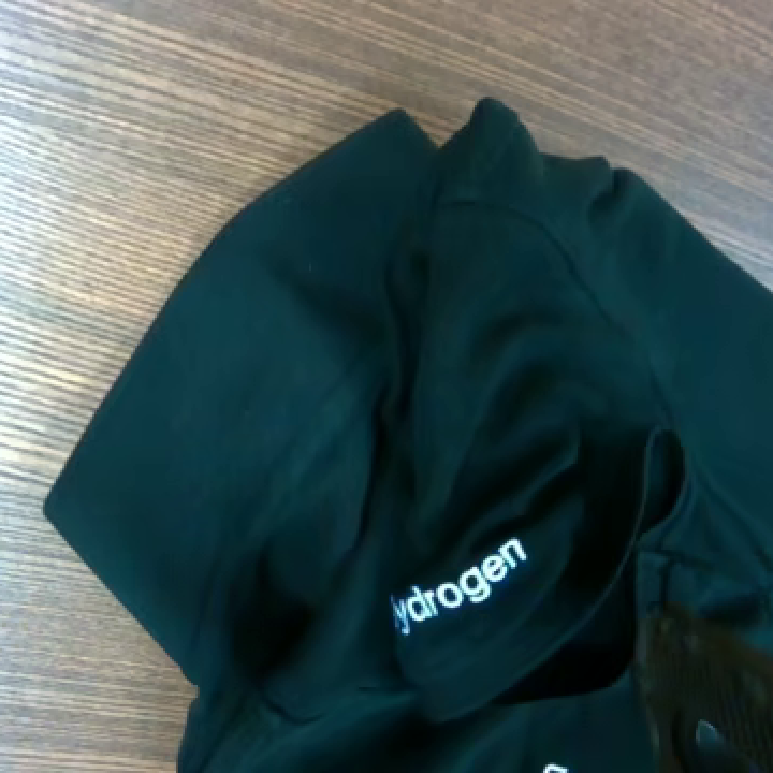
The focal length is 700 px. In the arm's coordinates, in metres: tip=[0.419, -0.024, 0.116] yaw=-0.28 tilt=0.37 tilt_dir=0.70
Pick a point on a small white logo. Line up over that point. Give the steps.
Small white logo: at (415, 610)
Going straight down, the gripper lands at: (217, 436)
Error right in the image ≈ 0.062 m
Error up in the image ≈ -0.058 m
Image right, in the arm's axes = (cos(yaw), sin(yaw)) = (cos(-0.28), sin(-0.28)) = (0.961, -0.276)
Image up, in the arm's axes = (-sin(yaw), cos(yaw)) = (0.276, 0.961)
Move = error right * image right + error up * image up = 0.062 * (0.961, -0.276) + (-0.058) * (0.276, 0.961) = (0.044, -0.073) m
Goal = tip + move = (0.419, -0.024) + (0.044, -0.073) = (0.463, -0.097) m
Length of the move = sqrt(0.044^2 + (-0.073)^2) = 0.085 m
Already lined up (within 0.02 m)? 0.085 >= 0.02, so no
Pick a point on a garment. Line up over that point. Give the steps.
Garment: at (462, 366)
Going straight down, the gripper lands at: (217, 436)
Error right in the image ≈ 0.077 m
Error up in the image ≈ 0.021 m
Image right, in the arm's axes = (cos(yaw), sin(yaw)) = (cos(-0.28), sin(-0.28)) = (0.961, -0.276)
Image up, in the arm's axes = (-sin(yaw), cos(yaw)) = (0.276, 0.961)
Move = error right * image right + error up * image up = 0.077 * (0.961, -0.276) + 0.021 * (0.276, 0.961) = (0.080, -0.001) m
Goal = tip + move = (0.419, -0.024) + (0.080, -0.001) = (0.499, -0.025) m
Length of the move = sqrt(0.080^2 + (-0.001)^2) = 0.080 m
Already lined up (within 0.02 m)? 0.080 >= 0.02, so no
